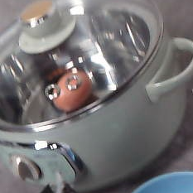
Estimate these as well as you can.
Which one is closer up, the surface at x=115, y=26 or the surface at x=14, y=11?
surface at x=115, y=26
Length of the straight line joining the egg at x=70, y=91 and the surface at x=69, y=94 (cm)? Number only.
0.4
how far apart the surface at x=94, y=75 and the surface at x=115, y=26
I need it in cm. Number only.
7.8
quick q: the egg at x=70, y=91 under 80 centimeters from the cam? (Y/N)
Y.
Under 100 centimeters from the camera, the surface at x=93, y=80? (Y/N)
Y.
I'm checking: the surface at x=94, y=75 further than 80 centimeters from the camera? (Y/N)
N.
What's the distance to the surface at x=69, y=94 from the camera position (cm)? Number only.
46.5
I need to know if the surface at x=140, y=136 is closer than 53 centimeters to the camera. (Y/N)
Y.
